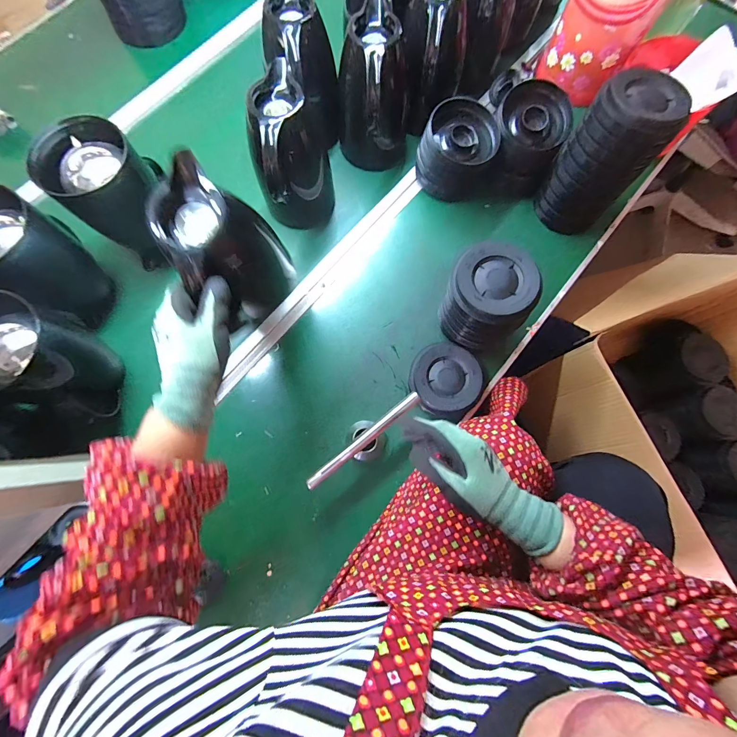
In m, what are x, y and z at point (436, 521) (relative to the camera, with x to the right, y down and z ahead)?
(0.086, 0.193, 0.425)

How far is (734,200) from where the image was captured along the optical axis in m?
1.289

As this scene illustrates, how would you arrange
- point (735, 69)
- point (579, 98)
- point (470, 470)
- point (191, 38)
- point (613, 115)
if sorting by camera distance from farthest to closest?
point (191, 38) > point (579, 98) > point (735, 69) > point (613, 115) > point (470, 470)

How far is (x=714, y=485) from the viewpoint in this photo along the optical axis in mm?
795

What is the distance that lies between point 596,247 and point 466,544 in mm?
588

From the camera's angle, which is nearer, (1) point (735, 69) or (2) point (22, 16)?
(1) point (735, 69)

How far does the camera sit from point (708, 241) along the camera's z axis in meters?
1.460

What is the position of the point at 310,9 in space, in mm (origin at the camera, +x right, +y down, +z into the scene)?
(-87, -543, 508)

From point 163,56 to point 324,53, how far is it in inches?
20.20

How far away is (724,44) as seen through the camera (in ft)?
1.901

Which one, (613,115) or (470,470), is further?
(613,115)

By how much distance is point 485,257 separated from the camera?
468 millimetres

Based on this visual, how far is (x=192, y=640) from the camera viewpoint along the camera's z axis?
0.238 meters

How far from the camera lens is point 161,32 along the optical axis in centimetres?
77.0

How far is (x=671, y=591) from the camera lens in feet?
0.965

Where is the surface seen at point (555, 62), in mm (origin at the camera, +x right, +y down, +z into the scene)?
(376, -615, 675)

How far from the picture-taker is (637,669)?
0.750 ft

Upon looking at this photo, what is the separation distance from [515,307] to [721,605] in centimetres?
33.8

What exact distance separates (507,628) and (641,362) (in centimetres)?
85.7

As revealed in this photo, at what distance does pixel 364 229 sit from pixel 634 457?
0.637 metres

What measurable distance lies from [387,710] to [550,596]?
0.222 m

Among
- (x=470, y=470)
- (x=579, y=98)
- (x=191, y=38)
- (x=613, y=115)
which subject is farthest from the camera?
(x=191, y=38)

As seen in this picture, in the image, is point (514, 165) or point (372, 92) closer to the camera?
point (372, 92)
